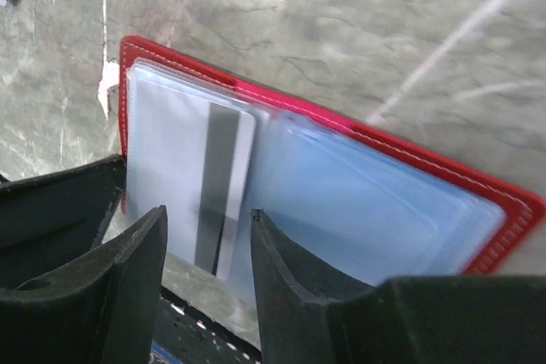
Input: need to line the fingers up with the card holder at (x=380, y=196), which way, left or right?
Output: Right
